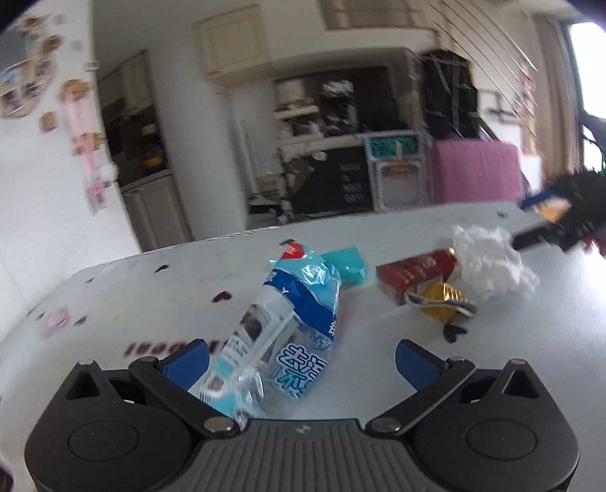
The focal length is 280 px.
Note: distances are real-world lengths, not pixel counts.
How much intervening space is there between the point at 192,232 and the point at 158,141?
0.845m

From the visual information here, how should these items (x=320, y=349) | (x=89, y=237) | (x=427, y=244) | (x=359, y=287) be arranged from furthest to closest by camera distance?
(x=89, y=237) → (x=427, y=244) → (x=359, y=287) → (x=320, y=349)

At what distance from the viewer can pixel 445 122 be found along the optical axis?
1.557 meters

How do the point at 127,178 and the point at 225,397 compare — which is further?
the point at 127,178

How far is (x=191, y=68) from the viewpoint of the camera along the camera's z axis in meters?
1.508

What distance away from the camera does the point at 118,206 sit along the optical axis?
932 millimetres

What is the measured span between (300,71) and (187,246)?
2063mm

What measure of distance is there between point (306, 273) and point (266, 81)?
238.0cm

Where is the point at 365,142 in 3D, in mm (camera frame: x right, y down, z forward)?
(434, -920, 1771)

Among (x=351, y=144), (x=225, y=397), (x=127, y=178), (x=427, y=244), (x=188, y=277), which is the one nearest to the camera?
(x=225, y=397)

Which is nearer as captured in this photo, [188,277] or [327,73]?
[188,277]

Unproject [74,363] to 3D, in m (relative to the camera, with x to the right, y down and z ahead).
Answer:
(-0.322, 0.124, 0.286)

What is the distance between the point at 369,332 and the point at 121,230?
1071mm

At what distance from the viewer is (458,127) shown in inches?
61.39

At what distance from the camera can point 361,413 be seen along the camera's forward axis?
18.6 centimetres

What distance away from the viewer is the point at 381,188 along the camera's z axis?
190.9 centimetres

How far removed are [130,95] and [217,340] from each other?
2.407 meters

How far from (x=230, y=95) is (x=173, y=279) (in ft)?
7.280

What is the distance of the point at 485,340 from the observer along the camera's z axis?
21.3cm

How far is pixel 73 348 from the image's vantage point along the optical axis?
1.040 feet

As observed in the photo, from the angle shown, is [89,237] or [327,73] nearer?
[89,237]

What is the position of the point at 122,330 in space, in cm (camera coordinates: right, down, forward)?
(-25.9, 8.0, 34.0)

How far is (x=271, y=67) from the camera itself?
1655mm
